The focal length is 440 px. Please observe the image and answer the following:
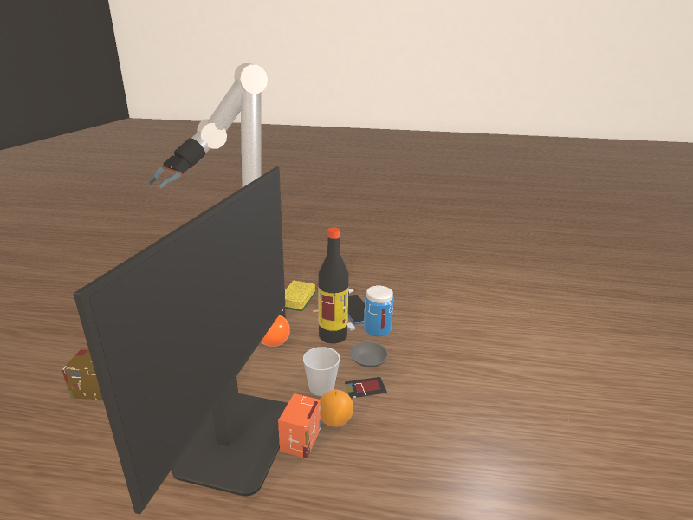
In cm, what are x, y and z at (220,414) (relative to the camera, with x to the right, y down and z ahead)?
(-22.8, 28.0, 80.6)

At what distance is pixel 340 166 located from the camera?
2841 mm

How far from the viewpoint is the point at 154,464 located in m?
0.586

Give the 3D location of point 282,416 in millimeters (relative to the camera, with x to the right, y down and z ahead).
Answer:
(-117, 287, 815)

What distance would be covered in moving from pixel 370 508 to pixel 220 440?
0.302 m

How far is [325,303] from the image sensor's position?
43.51 inches

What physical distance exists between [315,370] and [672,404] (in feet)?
2.584

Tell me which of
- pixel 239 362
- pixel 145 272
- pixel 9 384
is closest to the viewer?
pixel 145 272

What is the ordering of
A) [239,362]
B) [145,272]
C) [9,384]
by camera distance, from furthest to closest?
1. [9,384]
2. [239,362]
3. [145,272]

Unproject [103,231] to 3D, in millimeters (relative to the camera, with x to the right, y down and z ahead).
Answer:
(-978, -113, 1791)

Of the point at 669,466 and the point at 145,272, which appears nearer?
the point at 145,272

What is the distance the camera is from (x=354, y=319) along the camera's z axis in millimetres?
1241

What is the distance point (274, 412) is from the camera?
3.014 feet

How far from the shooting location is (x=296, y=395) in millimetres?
865

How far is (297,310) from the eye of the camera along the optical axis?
1288 mm

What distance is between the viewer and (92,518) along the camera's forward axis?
716 millimetres

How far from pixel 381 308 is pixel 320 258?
1.710 ft

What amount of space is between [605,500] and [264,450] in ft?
1.987

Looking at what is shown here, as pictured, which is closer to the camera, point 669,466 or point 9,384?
point 669,466

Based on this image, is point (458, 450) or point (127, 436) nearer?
point (127, 436)

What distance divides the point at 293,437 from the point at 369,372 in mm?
289

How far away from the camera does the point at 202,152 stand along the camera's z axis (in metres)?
1.491

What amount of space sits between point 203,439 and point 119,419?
380 mm
